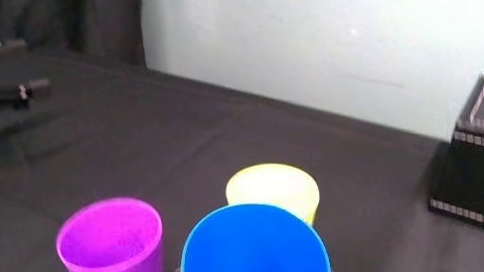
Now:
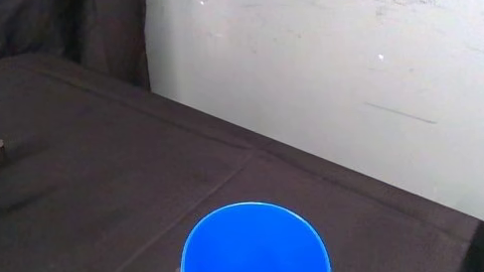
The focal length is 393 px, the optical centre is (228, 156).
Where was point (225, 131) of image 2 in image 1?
[223, 93]
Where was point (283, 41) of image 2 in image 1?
[267, 25]
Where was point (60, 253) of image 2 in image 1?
[93, 179]
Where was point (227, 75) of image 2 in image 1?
[217, 63]
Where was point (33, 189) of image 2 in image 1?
[61, 140]
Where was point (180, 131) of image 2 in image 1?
[183, 95]
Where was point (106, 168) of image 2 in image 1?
[123, 122]
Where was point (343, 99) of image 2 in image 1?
[323, 73]
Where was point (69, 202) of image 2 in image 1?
[94, 146]
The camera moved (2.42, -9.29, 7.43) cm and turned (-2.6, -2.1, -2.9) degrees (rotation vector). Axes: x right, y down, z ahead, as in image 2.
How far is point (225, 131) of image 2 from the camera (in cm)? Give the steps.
Match in image 1: (223, 93)
Lens distortion: small
Without the rotation = (223, 93) rotated by (2.6, 2.1, 2.9) degrees = (241, 75)
Disparity in y = 75 − 131 = -56 px
Pixels from centre = 75 − 156 = -81 px
Depth = (focal length × move down − pixels from centre × move ahead) ÷ disparity = (393 × (-9.29) − (-81) × 7.43) ÷ (-56) = (-3650.97 − (-601.83)) ÷ (-56) = -3049.14 ÷ (-56) = 54.4 cm
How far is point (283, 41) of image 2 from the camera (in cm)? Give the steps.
Match in image 1: (267, 25)
Lens distortion: small
Without the rotation = (267, 25) rotated by (2.6, 2.1, 2.9) degrees = (290, 7)
Disparity in y = 7 − 41 = -34 px
Pixels from centre = 7 − 156 = -149 px
Depth = (focal length × move down − pixels from centre × move ahead) ÷ disparity = (393 × (-9.29) − (-149) × 7.43) ÷ (-34) = (-3650.97 − (-1107.07)) ÷ (-34) = -2543.9 ÷ (-34) = 74.8 cm
